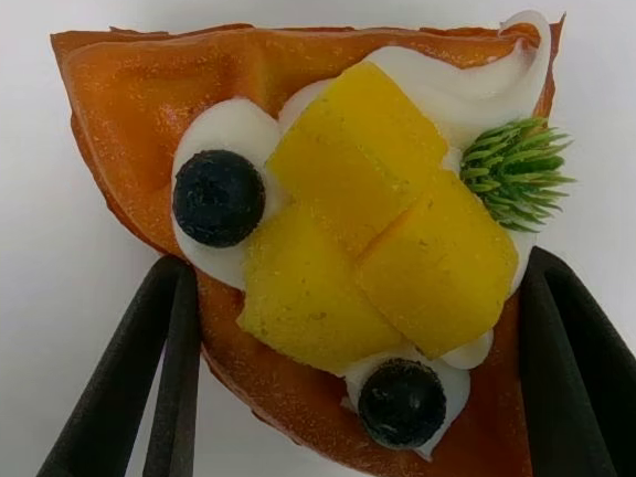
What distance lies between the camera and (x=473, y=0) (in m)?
0.260

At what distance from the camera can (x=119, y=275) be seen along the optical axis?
0.213 metres

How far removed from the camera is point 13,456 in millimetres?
196

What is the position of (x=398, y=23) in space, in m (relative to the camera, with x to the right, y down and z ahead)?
(0.027, -0.073, 0.251)

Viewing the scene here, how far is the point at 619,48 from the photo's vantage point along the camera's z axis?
272 mm

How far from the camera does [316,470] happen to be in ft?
0.713

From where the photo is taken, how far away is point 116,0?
22.9cm

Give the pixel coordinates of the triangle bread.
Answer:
(150, 106)

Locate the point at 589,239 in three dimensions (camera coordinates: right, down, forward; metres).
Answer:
(0.095, 0.001, 0.255)

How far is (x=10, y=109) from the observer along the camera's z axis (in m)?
0.215

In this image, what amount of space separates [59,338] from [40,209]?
39 mm

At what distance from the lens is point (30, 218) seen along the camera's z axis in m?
0.210
